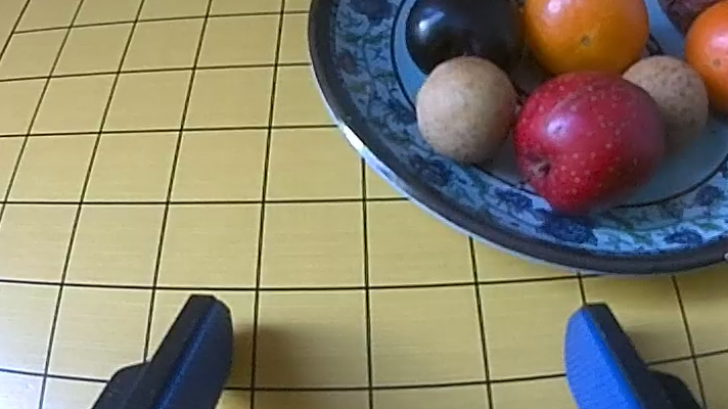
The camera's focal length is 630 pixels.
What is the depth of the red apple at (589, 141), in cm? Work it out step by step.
Actual size ≈ 2.7 cm
Opposite edges: (560, 75), (614, 197)
Size in the image = √((614 - 560)² + (197 - 75)²) = 133 px
Depth = focal length · actual size / size in the image = 630 · 2.7 / 133 = 12.8 cm
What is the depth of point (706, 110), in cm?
14.1
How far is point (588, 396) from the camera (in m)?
0.10
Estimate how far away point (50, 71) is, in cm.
16.9
